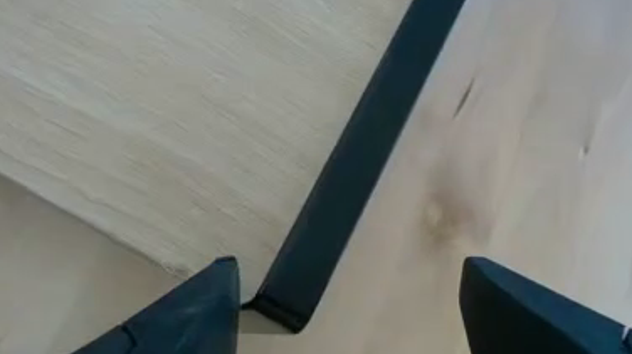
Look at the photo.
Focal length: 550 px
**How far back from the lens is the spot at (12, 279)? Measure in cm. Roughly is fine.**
I'd say 23 cm.

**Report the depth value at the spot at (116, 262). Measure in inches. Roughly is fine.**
Approximately 10 in.

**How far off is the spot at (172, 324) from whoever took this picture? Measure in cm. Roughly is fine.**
Close to 7 cm.

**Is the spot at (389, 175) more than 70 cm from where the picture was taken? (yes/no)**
no

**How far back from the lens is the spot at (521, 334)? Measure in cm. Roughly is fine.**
Depth: 8 cm.

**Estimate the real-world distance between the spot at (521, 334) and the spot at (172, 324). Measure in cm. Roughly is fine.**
The distance is about 5 cm.

